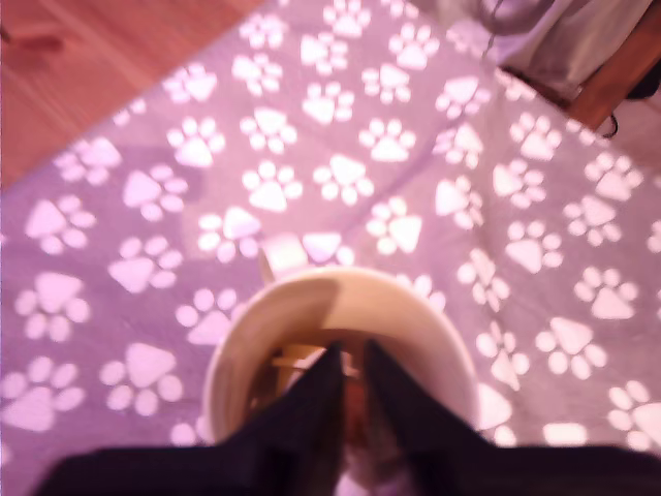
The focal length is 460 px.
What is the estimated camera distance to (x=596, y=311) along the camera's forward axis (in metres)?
0.248

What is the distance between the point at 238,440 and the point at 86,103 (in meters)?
0.263

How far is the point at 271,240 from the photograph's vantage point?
0.246 metres

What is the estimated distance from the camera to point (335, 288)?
0.164m

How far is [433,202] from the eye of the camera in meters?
0.259

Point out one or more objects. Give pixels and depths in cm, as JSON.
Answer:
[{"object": "cup", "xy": [435, 340], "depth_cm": 15.8}]

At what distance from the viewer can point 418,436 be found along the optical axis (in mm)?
78

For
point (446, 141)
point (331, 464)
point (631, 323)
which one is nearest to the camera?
point (331, 464)

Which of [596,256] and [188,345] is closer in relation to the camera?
[188,345]

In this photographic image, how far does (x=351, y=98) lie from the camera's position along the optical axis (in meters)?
0.295

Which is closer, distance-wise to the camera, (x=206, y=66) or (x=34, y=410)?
(x=34, y=410)

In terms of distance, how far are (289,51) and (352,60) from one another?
4.2 centimetres

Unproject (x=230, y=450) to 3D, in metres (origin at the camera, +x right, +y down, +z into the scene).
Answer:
(-0.012, 0.023, 0.055)

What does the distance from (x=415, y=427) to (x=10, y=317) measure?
20.8 centimetres

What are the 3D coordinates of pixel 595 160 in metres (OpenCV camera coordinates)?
(0.163, -0.057, 0.292)

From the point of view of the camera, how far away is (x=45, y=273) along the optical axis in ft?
0.736

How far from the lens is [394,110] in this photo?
0.295 metres
